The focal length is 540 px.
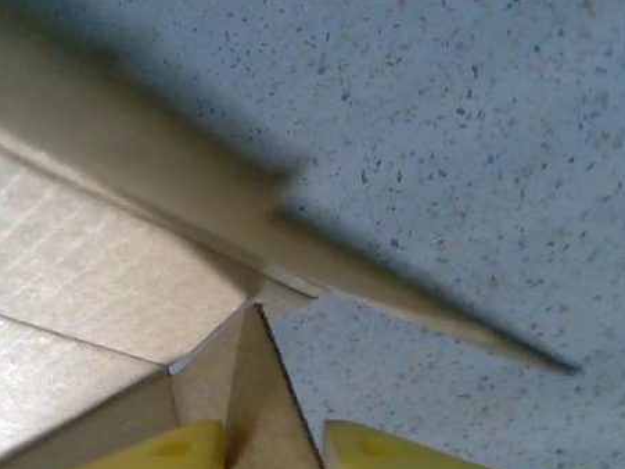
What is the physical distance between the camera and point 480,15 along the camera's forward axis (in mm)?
211

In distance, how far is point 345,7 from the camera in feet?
0.78

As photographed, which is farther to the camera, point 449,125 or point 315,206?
point 315,206

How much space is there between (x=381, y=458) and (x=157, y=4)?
0.29 m

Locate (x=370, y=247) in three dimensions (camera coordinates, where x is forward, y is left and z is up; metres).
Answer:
(0.241, -0.025, -0.006)

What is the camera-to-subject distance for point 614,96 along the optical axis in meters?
0.19

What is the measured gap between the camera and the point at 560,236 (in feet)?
0.67

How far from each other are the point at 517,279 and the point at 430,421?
7.1 cm

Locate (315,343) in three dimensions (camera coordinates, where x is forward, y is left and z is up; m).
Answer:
(0.259, -0.001, -0.052)

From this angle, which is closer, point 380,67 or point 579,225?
point 579,225

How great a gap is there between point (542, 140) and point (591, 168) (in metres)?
0.02

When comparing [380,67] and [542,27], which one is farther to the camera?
[380,67]

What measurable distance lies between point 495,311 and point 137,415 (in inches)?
5.95

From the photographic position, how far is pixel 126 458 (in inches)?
2.88

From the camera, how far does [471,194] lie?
21.8 cm

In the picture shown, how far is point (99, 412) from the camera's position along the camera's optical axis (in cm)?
11.7

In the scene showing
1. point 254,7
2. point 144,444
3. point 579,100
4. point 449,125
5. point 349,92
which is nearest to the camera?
point 144,444

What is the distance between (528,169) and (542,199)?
0.01 metres

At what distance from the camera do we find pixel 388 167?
23.4 cm

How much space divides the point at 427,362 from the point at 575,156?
0.322 ft

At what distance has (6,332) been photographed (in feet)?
0.29

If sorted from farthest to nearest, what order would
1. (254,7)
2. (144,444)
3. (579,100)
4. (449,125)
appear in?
1. (254,7)
2. (449,125)
3. (579,100)
4. (144,444)

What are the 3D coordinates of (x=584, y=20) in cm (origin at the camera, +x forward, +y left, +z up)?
(19.4, -9.2, 7.3)
